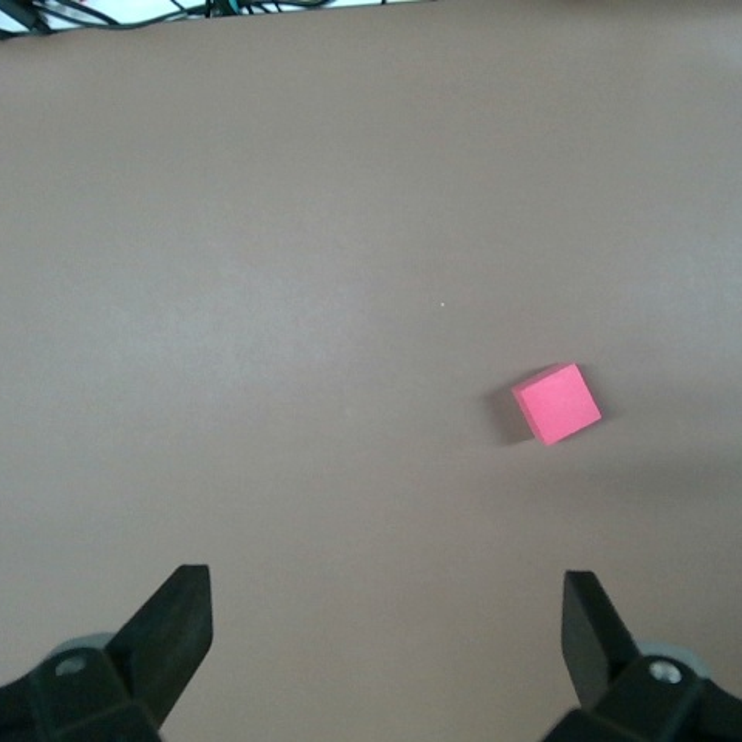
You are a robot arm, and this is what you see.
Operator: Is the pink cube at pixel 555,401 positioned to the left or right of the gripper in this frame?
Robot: Right
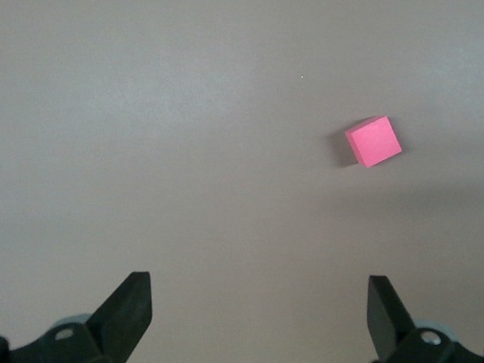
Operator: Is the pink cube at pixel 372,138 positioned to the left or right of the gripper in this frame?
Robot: Right
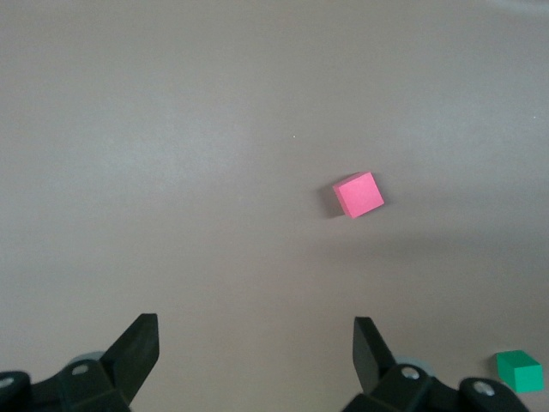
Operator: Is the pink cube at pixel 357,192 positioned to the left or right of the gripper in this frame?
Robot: Right
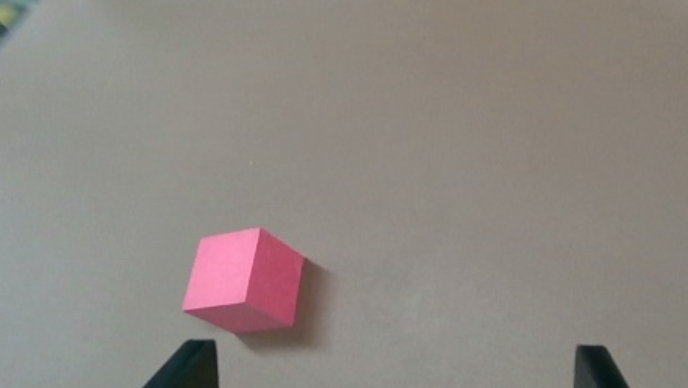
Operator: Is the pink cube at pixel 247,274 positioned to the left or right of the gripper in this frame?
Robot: Left
